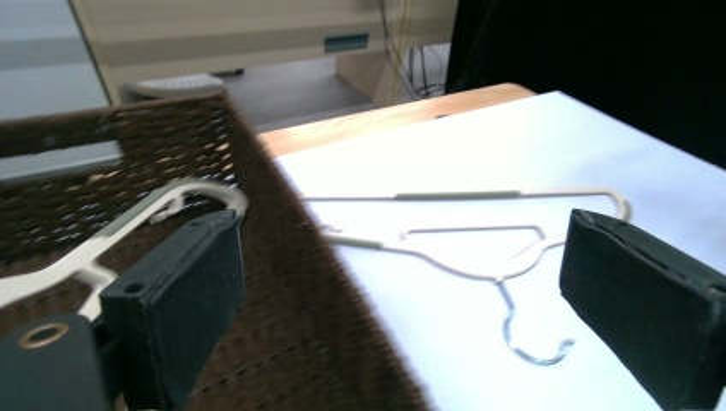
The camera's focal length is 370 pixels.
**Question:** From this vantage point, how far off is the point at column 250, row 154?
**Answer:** Close to 28.2 cm.

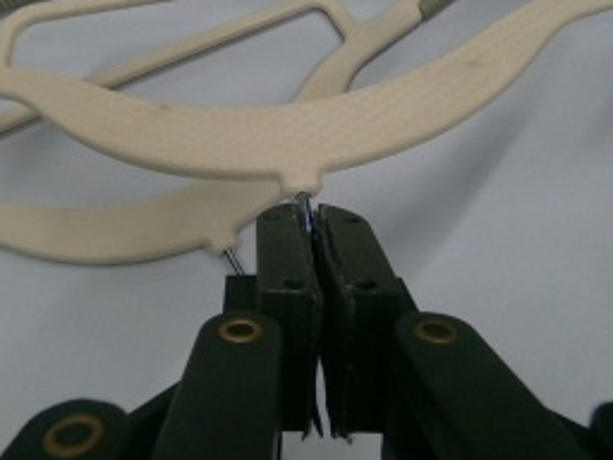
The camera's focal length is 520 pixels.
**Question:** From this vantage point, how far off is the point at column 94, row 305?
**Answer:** Close to 14.3 cm.

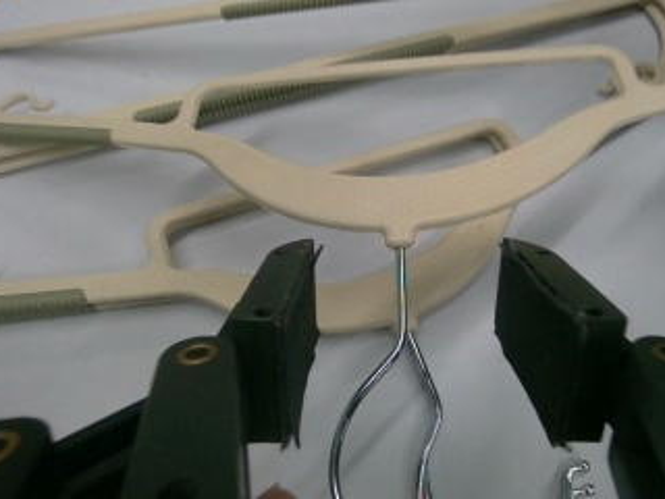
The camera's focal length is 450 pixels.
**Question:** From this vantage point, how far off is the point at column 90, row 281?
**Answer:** Close to 16.8 cm.

